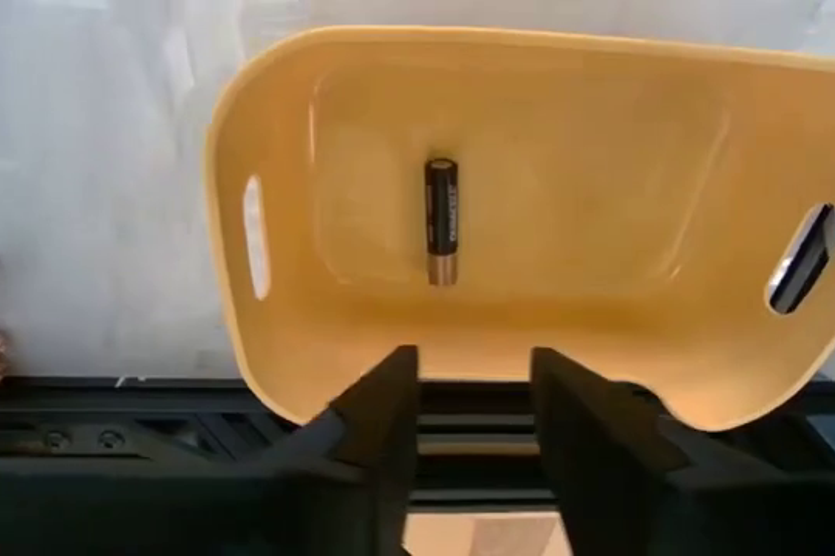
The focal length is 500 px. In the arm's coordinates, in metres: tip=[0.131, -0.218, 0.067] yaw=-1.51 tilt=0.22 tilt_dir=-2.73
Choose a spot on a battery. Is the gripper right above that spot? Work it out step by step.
Battery: pixel (443, 223)
Where the gripper would land: (428, 230)
Error right in the image ≈ 0.005 m
Error up in the image ≈ 0.003 m
Image right, in the arm's axes = (cos(yaw), sin(yaw)) = (cos(-1.51), sin(-1.51)) = (0.061, -0.998)
Image up, in the arm's axes = (-sin(yaw), cos(yaw)) = (0.998, 0.061)
Move = error right × image right + error up × image up = 0.005 × (0.061, -0.998) + 0.003 × (0.998, 0.061) = (0.003, -0.005) m
Goal = tip + move = (0.131, -0.218) + (0.003, -0.005) = (0.134, -0.223) m
Length of the move = √(0.003² + (-0.005)²) = 0.006 m
Lined up (within 0.02 m)? 0.006 < 0.02, so yes
